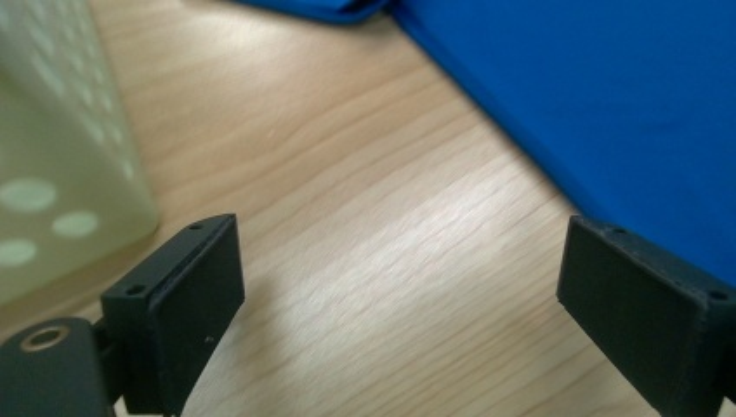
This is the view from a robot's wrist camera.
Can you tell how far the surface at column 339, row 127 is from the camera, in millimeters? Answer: 141 millimeters
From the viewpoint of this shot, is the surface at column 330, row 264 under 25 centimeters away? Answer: yes
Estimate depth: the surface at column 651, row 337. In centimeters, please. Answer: 6.7 centimeters
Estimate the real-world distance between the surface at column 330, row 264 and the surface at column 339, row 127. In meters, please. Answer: 0.054 meters
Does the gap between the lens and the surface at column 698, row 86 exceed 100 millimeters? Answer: yes
